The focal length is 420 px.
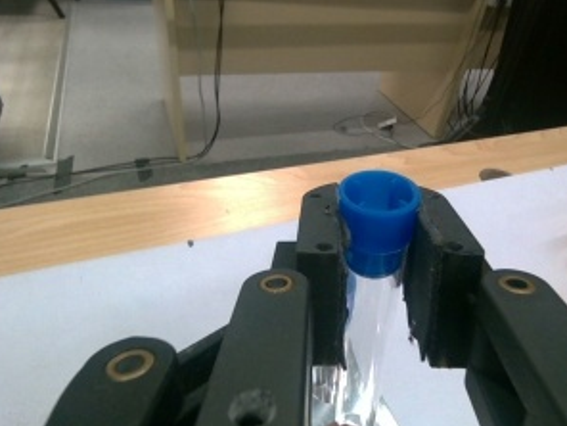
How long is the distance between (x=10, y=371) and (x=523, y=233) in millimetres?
383

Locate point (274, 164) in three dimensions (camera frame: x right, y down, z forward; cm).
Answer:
(-2.8, -19.0, 164.1)

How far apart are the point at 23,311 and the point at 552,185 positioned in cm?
47.5

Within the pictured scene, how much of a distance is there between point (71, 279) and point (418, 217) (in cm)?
25.9

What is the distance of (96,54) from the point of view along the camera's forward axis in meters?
2.439

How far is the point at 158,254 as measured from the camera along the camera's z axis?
1.010 ft

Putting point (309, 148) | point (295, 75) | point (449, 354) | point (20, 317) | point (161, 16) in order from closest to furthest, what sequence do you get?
1. point (449, 354)
2. point (20, 317)
3. point (161, 16)
4. point (309, 148)
5. point (295, 75)

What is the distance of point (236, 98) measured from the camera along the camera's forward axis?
2.089m

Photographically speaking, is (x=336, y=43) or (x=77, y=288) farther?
(x=336, y=43)

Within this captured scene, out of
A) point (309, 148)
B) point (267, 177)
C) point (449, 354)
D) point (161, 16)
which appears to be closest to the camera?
point (449, 354)

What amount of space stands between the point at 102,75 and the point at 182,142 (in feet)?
2.893

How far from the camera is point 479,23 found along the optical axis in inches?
62.66

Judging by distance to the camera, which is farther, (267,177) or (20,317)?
(267,177)

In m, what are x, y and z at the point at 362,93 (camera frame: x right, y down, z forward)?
(0.444, -0.662, 2.271)

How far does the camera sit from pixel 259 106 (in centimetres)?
204.5

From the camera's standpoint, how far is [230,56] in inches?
57.11

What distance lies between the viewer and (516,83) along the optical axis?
4.311ft

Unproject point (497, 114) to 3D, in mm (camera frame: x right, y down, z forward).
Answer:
(751, -347, 1388)

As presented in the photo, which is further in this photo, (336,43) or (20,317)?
(336,43)

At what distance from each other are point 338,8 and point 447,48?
54.4 centimetres

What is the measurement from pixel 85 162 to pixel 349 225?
168.6 centimetres

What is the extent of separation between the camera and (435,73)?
1.815m

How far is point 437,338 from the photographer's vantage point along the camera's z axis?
81 millimetres
